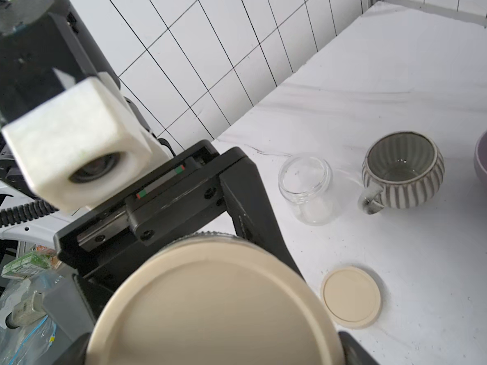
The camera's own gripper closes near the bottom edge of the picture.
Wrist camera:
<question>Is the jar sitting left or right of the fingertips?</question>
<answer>I'm going with right.</answer>
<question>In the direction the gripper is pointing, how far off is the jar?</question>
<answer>That'd be 35.5cm.</answer>
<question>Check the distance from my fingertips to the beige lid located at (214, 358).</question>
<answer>Approximately 1.0cm.</answer>
